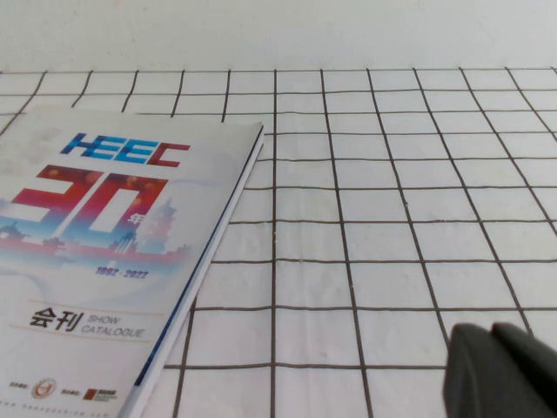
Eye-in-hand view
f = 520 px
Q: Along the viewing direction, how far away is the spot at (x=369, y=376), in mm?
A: It's about 274 millimetres away.
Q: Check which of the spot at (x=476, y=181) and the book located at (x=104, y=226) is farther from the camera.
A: The spot at (x=476, y=181) is further away.
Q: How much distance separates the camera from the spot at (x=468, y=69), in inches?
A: The camera is 21.9 inches from the spot at (x=468, y=69).
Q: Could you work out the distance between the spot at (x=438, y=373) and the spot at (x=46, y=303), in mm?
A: 219 millimetres or so.
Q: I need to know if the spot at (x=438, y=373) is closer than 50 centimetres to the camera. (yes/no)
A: Yes.
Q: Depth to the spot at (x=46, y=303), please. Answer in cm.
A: It's about 30.0 centimetres away.
